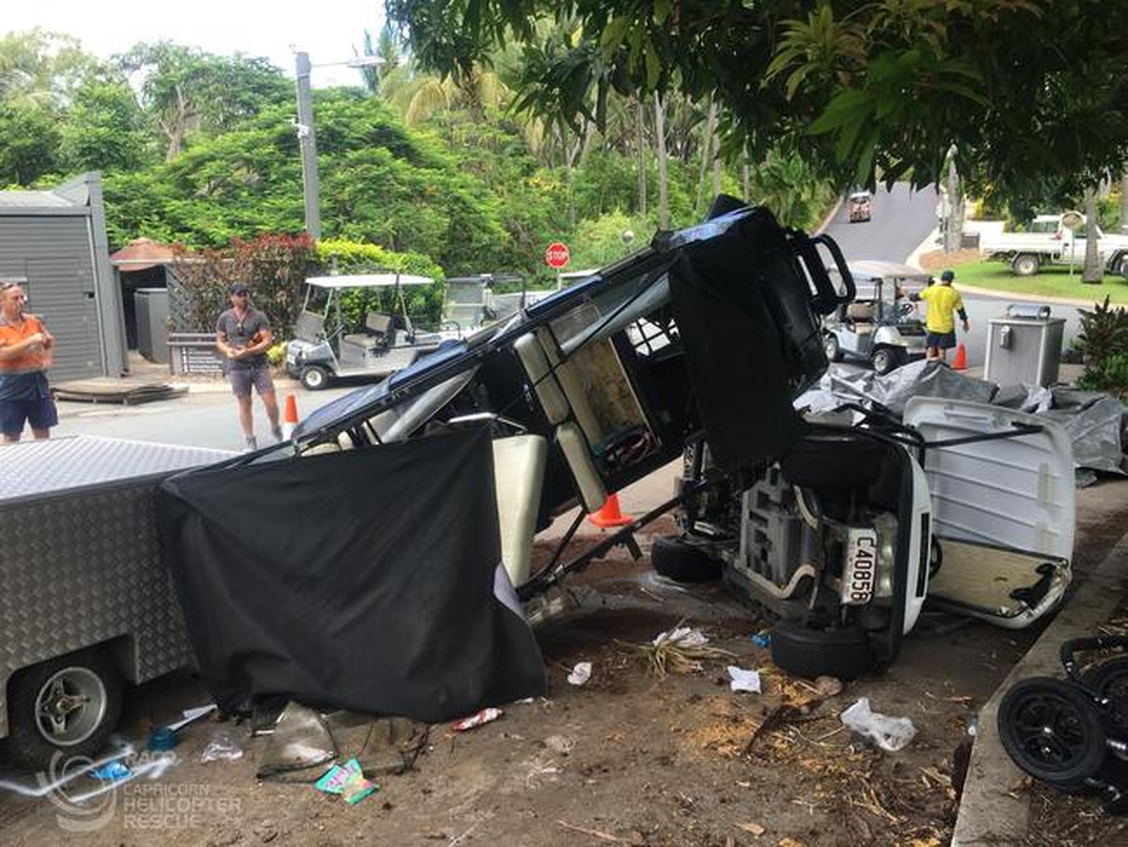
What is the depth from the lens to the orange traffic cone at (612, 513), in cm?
795.1
